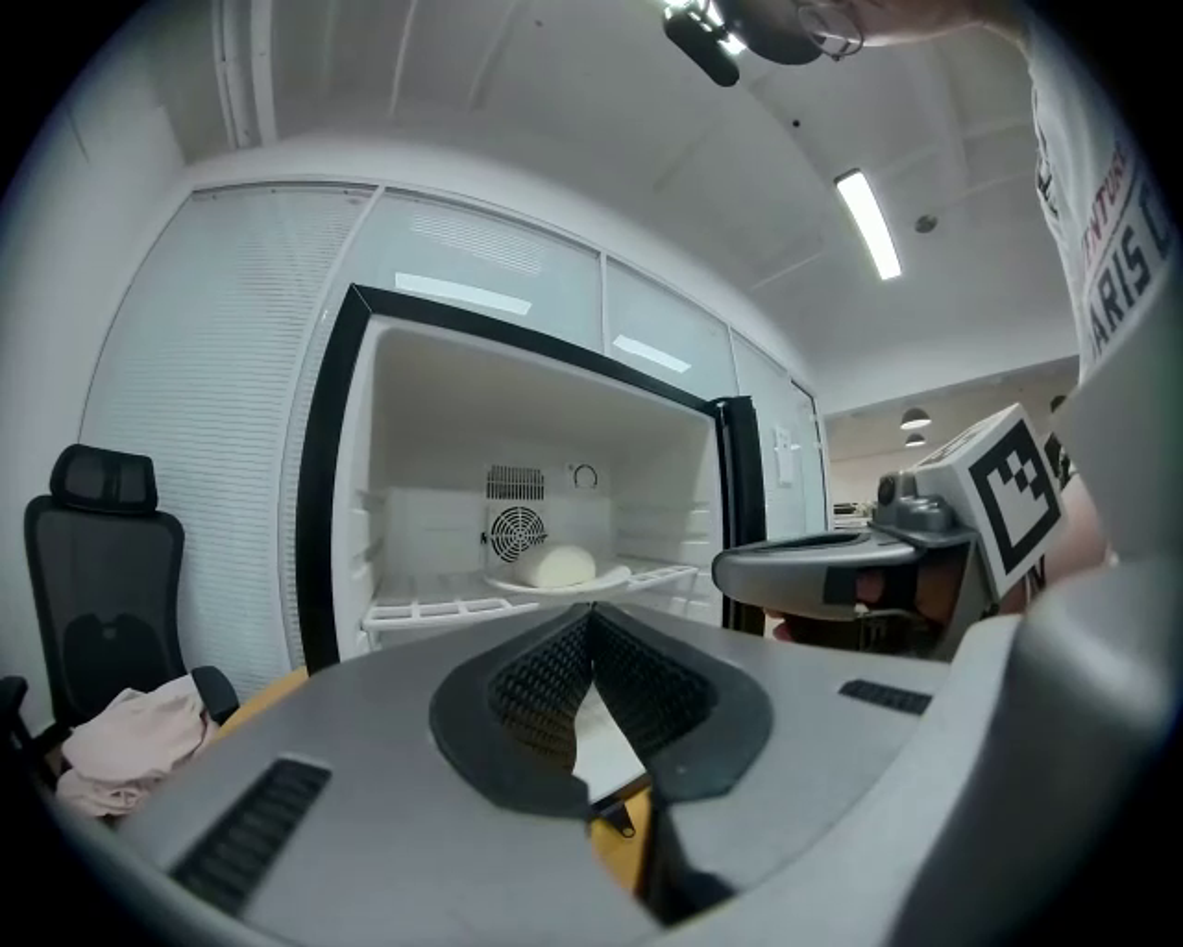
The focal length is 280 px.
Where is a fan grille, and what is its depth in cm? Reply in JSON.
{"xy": [514, 531], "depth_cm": 35.9}
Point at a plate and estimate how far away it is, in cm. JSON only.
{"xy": [597, 583], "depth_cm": 25.4}
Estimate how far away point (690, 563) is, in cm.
33.7
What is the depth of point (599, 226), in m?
1.234
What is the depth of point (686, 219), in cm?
173.3
